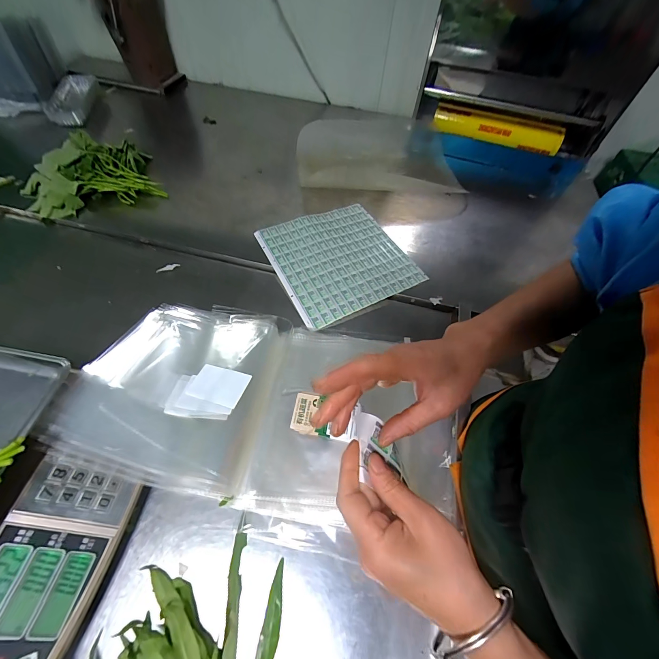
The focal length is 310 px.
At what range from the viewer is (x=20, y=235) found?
684 mm

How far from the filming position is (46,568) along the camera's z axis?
33.3 cm

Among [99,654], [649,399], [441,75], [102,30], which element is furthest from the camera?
[102,30]

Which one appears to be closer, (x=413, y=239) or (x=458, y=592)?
(x=458, y=592)

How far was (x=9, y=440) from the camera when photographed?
34.5 cm

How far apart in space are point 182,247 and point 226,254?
0.327 feet

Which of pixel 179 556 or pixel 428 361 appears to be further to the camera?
pixel 179 556

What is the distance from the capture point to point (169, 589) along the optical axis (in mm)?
364

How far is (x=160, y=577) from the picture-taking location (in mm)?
371

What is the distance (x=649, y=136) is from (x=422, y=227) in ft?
2.547

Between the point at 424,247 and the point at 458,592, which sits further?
the point at 424,247

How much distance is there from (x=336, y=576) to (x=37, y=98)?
4.818 ft

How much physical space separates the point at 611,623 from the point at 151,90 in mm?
1512

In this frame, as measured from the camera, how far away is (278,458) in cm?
44.0

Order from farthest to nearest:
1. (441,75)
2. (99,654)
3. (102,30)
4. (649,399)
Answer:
1. (102,30)
2. (441,75)
3. (99,654)
4. (649,399)

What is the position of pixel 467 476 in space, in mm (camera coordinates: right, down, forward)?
(169, 180, 379)

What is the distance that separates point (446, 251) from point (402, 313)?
0.692ft

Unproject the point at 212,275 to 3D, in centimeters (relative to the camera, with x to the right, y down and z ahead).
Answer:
(-24.5, -11.4, 65.1)

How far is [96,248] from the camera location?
2.192ft

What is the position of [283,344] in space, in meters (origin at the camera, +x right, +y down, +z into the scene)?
(-0.078, 0.026, 0.523)

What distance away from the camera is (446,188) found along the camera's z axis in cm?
79.0

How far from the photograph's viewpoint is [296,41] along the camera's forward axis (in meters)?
0.986

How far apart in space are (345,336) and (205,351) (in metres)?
0.238
